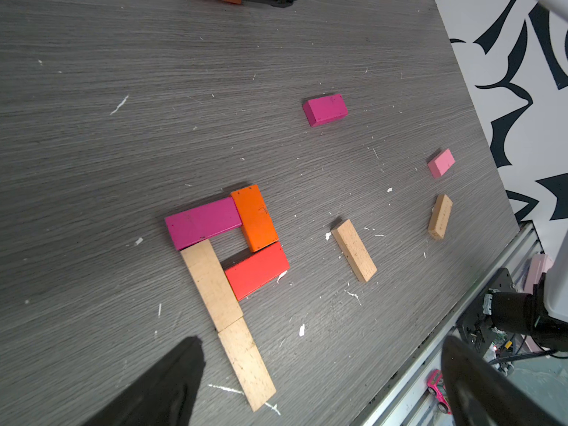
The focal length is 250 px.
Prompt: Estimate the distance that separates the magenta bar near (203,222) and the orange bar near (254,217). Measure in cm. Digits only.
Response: 4.8

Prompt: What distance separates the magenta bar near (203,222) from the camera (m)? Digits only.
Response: 0.226

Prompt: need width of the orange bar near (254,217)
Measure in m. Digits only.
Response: 0.028

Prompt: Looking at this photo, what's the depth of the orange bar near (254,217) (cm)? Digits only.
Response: 25.1

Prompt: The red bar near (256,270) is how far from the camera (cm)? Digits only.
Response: 24.2

